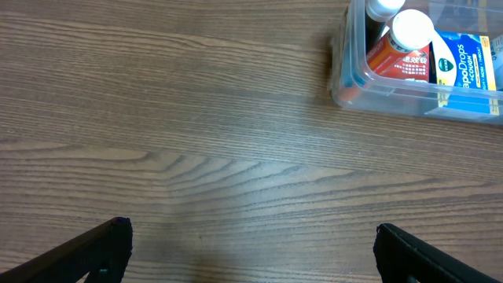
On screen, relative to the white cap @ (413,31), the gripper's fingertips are lower.
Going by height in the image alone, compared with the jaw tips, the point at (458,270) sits lower.
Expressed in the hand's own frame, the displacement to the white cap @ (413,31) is 0.130 metres right, 0.062 metres up and 0.152 metres forward.
